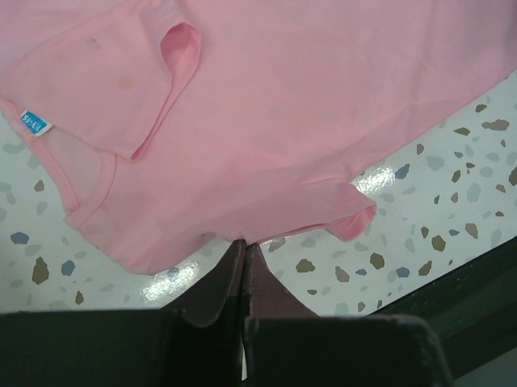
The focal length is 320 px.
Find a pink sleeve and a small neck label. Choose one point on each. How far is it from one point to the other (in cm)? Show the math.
Pink sleeve: pixel (107, 78), depth ≈ 28.8 cm
Small neck label: pixel (38, 126), depth ≈ 28.4 cm
Offset in the image plane ≈ 7.6 cm
Depth offset = 28.8 − 28.4 = 0.4 cm
Total distance = √(offset in the image plane² + depth offset²) = √(7.6² + 0.4²) = 7.6 cm
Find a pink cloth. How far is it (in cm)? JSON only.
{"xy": [166, 157], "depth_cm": 30.0}
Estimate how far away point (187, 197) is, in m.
0.305
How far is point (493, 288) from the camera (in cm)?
34.2
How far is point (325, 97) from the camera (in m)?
0.310
